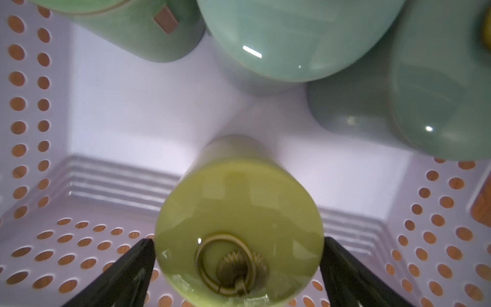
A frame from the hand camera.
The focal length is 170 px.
Q: Along the viewing direction, how far away is the greener canisters seen at 292,40 in cm? Round it.
A: 6 centimeters from the camera.
Q: Is the lavender basket seen at 106,183 within a radius of 9 centimeters around the gripper fingertips?
A: no
Q: Is the target, the greener canisters seen at 292,40, left or right of where the fingers are?
A: That's right.
Q: Self-check: in my camera frame, up or down to aim at the greener canisters seen at 292,40?
A: Up, as the camera sees it.
